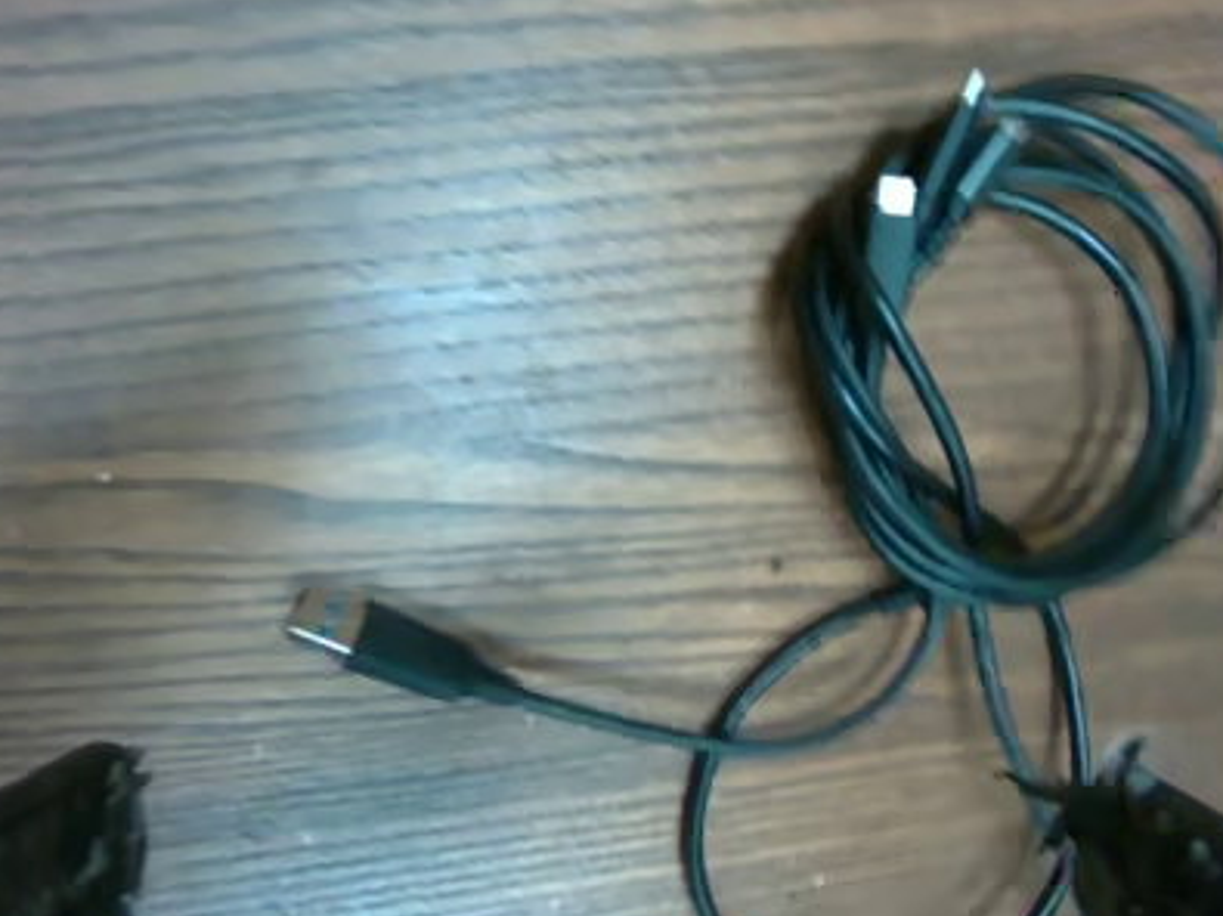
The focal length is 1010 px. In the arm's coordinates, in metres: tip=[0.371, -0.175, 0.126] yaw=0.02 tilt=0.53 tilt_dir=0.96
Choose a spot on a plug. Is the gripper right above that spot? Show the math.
Plug: at (351, 632)
Going straight down, the gripper lands at: (420, 586)
Offset right in the image ≈ -0.015 m
Offset up in the image ≈ -0.010 m
Image right, in the arm's axes = (cos(yaw), sin(yaw)) = (cos(0.02), sin(0.02)) = (1.000, 0.020)
Image up, in the arm's axes = (-sin(yaw), cos(yaw)) = (-0.020, 1.000)
Move = offset right × image right + offset up × image up = -0.015 × (1.000, 0.020) + (-0.010) × (-0.020, 1.000) = (-0.015, -0.010) m
Goal = tip + move = (0.371, -0.175) + (-0.015, -0.010) = (0.356, -0.185) m
Distance to move = √((-0.015)² + (-0.010)²) = 0.018 m
Lined up (within 0.02 m)? 0.018 < 0.02, so yes
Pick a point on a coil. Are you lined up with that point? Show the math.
Coil: at (1041, 329)
Going straight down, the gripper lands at: (420, 586)
Offset right in the image ≈ 0.164 m
Offset up in the image ≈ 0.063 m
Image right, in the arm's axes = (cos(yaw), sin(yaw)) = (cos(0.02), sin(0.02)) = (1.000, 0.020)
Image up, in the arm's axes = (-sin(yaw), cos(yaw)) = (-0.020, 1.000)
Move = offset right × image right + offset up × image up = 0.164 × (1.000, 0.020) + 0.063 × (-0.020, 1.000) = (0.163, 0.066) m
Goal = tip + move = (0.371, -0.175) + (0.163, 0.066) = (0.534, -0.109) m
Distance to move = √(0.163² + 0.066²) = 0.176 m
Lined up (within 0.02 m)? 0.176 ≥ 0.02, so no
